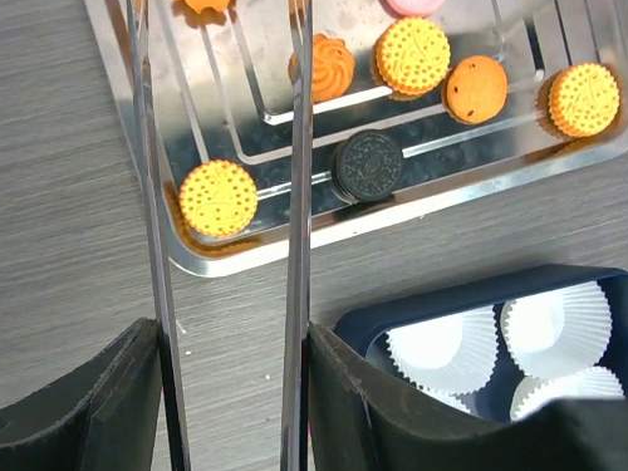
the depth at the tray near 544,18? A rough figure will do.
34 centimeters
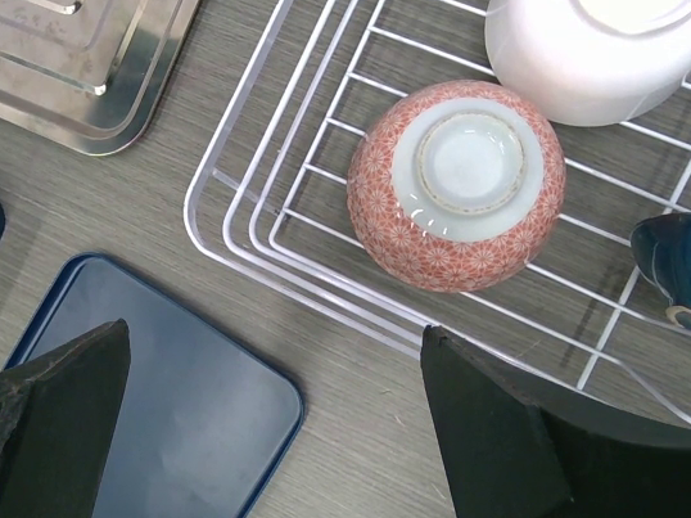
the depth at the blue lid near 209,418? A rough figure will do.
32 centimeters
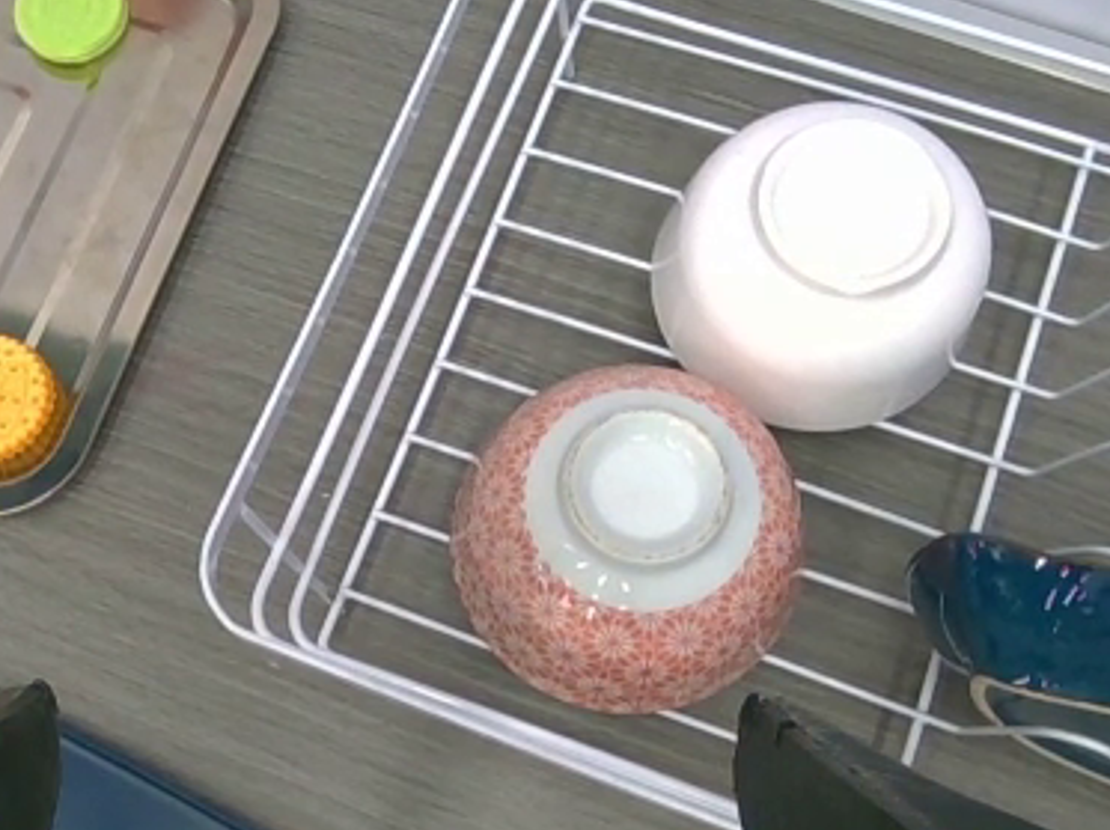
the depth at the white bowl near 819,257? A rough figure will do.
35 centimeters
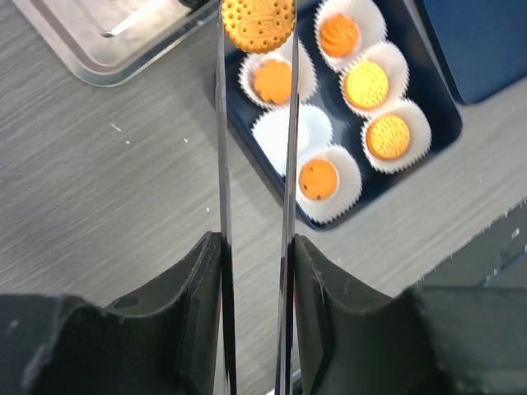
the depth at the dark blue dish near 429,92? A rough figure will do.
32 centimeters
